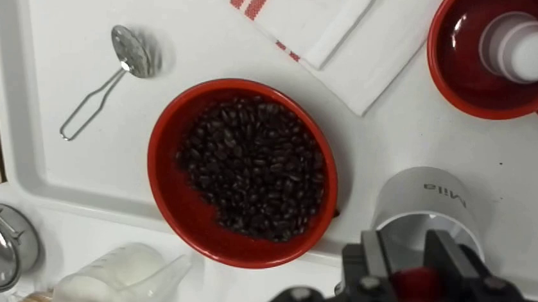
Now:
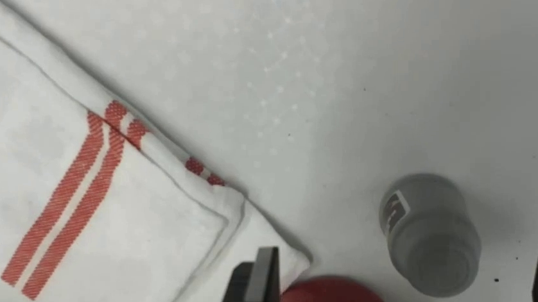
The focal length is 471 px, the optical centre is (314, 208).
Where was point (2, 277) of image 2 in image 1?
[231, 0]
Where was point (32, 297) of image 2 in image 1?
[252, 17]
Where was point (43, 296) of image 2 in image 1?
[261, 16]
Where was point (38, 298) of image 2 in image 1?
[256, 18]
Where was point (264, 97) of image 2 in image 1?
out of view
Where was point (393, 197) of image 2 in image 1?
out of view
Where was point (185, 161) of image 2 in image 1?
out of view
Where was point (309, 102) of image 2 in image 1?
out of view
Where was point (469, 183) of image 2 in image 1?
out of view
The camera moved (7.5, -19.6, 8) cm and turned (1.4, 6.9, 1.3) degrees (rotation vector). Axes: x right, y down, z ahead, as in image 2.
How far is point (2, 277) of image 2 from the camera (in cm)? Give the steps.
In image 1: (231, 0)
Lens distortion: small
Corrected for the turn = (231, 0) rotated by (-1.4, -6.9, -1.3) degrees = (167, 10)
Shift in y = 10 - 277 = -267 px
Pixels from centre = 10 - 208 = -198 px
Depth = (focal length * move down - pixels from centre * move ahead) / shift = (471 * (-19.6) - (-198) * 8) / (-267) = (-9231.6 - (-1584)) / (-267) = -7647.6 / (-267) = 28.6 cm
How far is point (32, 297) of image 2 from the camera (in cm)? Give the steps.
In image 1: (252, 17)
Lens distortion: small
Corrected for the turn = (252, 17) rotated by (-1.4, -6.9, -1.3) degrees = (190, 28)
Shift in y = 28 - 297 = -269 px
Pixels from centre = 28 - 208 = -180 px
Depth = (focal length * move down - pixels from centre * move ahead) / shift = (471 * (-19.6) - (-180) * 8) / (-269) = (-9231.6 - (-1440)) / (-269) = -7791.6 / (-269) = 29.0 cm
